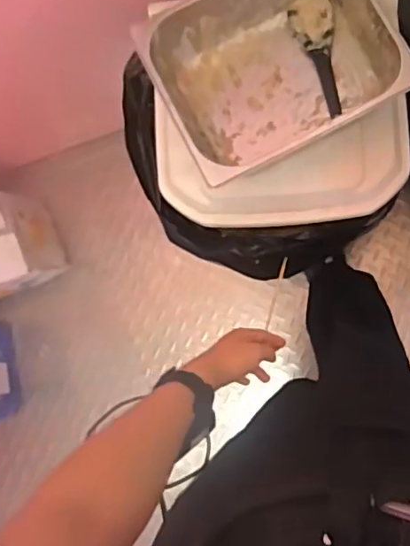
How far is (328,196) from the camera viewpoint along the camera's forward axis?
2.643 feet

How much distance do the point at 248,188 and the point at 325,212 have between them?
122mm

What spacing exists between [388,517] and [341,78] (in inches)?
24.60

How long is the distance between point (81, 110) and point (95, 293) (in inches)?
21.46

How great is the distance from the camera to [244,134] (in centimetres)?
83.6

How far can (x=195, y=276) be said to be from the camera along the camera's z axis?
1.434 m

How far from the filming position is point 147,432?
1.597 feet

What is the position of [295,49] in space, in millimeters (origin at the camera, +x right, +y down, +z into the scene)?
(143, -340, 827)

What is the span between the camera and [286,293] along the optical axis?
54.64 inches

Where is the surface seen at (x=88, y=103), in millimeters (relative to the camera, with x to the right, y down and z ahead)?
(-311, -489, 1695)

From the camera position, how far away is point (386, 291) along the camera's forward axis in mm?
1308

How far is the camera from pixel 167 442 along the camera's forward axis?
51.3 cm

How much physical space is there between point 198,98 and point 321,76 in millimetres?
189

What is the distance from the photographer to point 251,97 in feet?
2.778

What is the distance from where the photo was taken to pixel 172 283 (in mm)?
1443

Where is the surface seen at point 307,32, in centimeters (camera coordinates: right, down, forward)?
(16.0, -36.5, 81.7)

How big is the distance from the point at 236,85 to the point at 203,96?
0.054 metres

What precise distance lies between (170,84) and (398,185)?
0.372 metres
